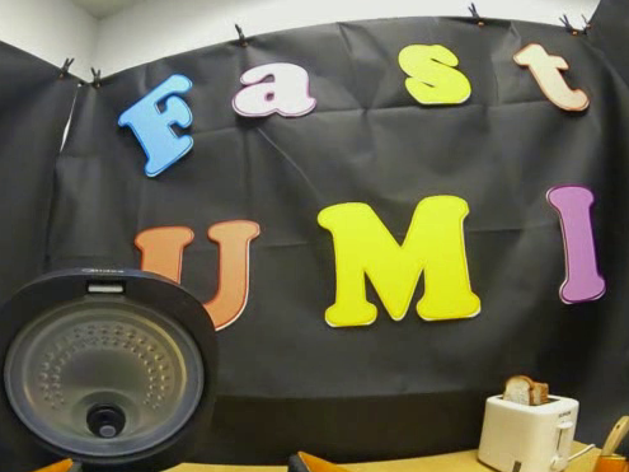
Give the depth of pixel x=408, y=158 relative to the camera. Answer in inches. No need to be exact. 34 in
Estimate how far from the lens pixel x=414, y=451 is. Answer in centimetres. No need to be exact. 72 cm
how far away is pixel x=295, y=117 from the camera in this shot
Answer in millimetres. 937 mm
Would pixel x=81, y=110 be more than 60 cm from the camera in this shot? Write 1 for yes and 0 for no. 1
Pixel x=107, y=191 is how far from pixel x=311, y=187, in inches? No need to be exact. 21 in
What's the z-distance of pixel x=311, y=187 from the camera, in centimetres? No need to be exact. 87 cm
